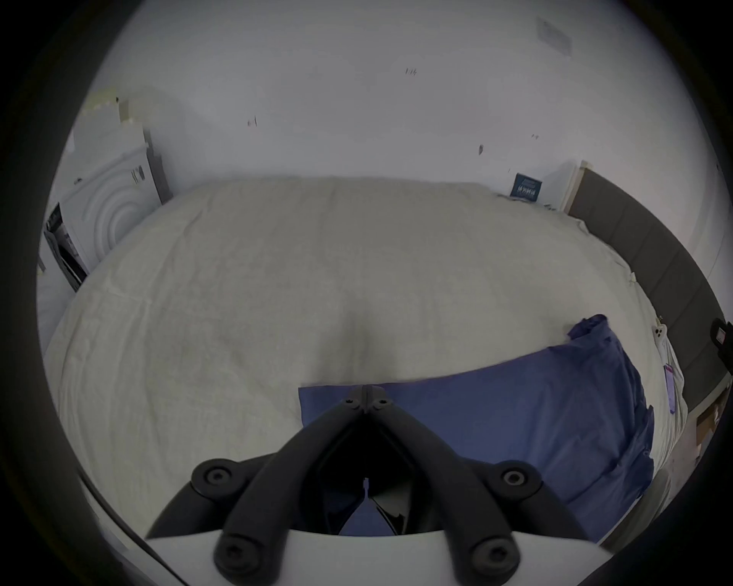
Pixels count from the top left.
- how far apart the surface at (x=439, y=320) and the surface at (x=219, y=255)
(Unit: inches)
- 16.6in.
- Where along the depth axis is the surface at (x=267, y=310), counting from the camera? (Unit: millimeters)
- 281mm.
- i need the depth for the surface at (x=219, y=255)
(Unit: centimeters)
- 36.6cm.
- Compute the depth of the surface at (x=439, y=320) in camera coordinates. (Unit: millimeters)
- 285mm.
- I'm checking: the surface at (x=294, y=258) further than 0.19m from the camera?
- Yes.
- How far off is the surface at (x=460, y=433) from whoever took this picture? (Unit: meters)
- 0.179m.
